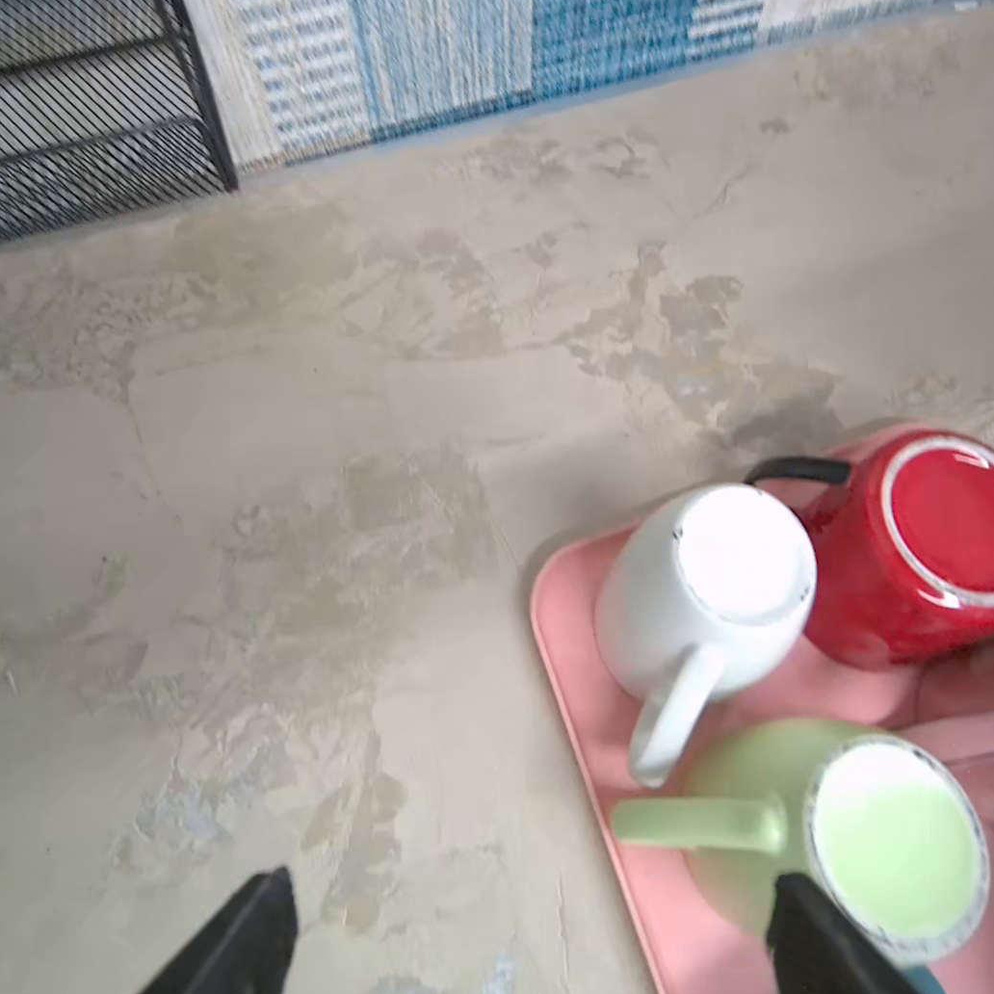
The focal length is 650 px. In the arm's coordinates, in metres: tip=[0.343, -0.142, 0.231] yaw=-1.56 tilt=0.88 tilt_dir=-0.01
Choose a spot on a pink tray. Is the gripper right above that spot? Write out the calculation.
Pink tray: at (714, 976)
Where the gripper would land: (513, 802)
Gap right in the image ≈ 0.084 m
Gap up in the image ≈ -0.063 m
Image right, in the arm's axes = (cos(yaw), sin(yaw)) = (cos(-1.56), sin(-1.56)) = (0.011, -1.000)
Image up, in the arm's axes = (-sin(yaw), cos(yaw)) = (1.000, 0.011)
Move = gap right * image right + gap up * image up = 0.084 * (0.011, -1.000) + (-0.063) * (1.000, 0.011) = (-0.062, -0.085) m
New position = tip + move = (0.343, -0.142) + (-0.062, -0.085) = (0.281, -0.227) m
Distance to move = sqrt((-0.062)^2 + (-0.085)^2) = 0.105 m
Lined up (within 0.02 m)? 0.105 >= 0.02, so no
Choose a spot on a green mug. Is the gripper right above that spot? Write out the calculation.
Green mug: at (823, 799)
Where the gripper would land: (513, 802)
Gap right in the image ≈ 0.097 m
Gap up in the image ≈ 0.002 m
Image right, in the arm's axes = (cos(yaw), sin(yaw)) = (cos(-1.56), sin(-1.56)) = (0.011, -1.000)
Image up, in the arm's axes = (-sin(yaw), cos(yaw)) = (1.000, 0.011)
Move = gap right * image right + gap up * image up = 0.097 * (0.011, -1.000) + 0.002 * (1.000, 0.011) = (0.003, -0.097) m
New position = tip + move = (0.343, -0.142) + (0.003, -0.097) = (0.346, -0.239) m
Distance to move = sqrt(0.003^2 + (-0.097)^2) = 0.097 m
Lined up (within 0.02 m)? 0.097 >= 0.02, so no
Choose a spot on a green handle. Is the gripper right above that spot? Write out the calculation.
Green handle: at (694, 823)
Where the gripper would land: (513, 802)
Gap right in the image ≈ 0.063 m
Gap up in the image ≈ -0.006 m
Image right, in the arm's axes = (cos(yaw), sin(yaw)) = (cos(-1.56), sin(-1.56)) = (0.011, -1.000)
Image up, in the arm's axes = (-sin(yaw), cos(yaw)) = (1.000, 0.011)
Move = gap right * image right + gap up * image up = 0.063 * (0.011, -1.000) + (-0.006) * (1.000, 0.011) = (-0.005, -0.063) m
New position = tip + move = (0.343, -0.142) + (-0.005, -0.063) = (0.338, -0.205) m
Distance to move = sqrt((-0.005)^2 + (-0.063)^2) = 0.063 m
Lined up (within 0.02 m)? 0.063 >= 0.02, so no
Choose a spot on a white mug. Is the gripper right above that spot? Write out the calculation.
White mug: at (707, 587)
Where the gripper would land: (513, 802)
Gap right in the image ≈ 0.068 m
Gap up in the image ≈ 0.067 m
Image right, in the arm's axes = (cos(yaw), sin(yaw)) = (cos(-1.56), sin(-1.56)) = (0.011, -1.000)
Image up, in the arm's axes = (-sin(yaw), cos(yaw)) = (1.000, 0.011)
Move = gap right * image right + gap up * image up = 0.068 * (0.011, -1.000) + 0.067 * (1.000, 0.011) = (0.068, -0.067) m
New position = tip + move = (0.343, -0.142) + (0.068, -0.067) = (0.411, -0.209) m
Distance to move = sqrt(0.068^2 + (-0.067)^2) = 0.095 m
Lined up (within 0.02 m)? 0.095 >= 0.02, so no
